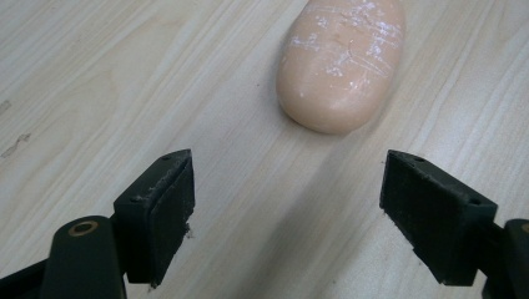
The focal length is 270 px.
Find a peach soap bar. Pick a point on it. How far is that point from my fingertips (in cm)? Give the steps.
Where the fingertips would meet: at (287, 167), depth: about 11.4 cm
Peach soap bar: at (346, 35), depth: about 13.3 cm
Forward = object depth - fingertip depth = 13.3 - 11.4 = 1.9 cm
Right of the fingertips: about 3.1 cm
Down from the fingertips: about -6.4 cm
Total distance = sqrt(forward^2 + right^2 + down^2) = sqrt(1.9^2 + 3.1^2 + (-6.4)^2) = 7.4 cm
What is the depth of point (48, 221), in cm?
14.4
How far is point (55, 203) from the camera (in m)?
0.146
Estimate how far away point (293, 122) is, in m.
0.151
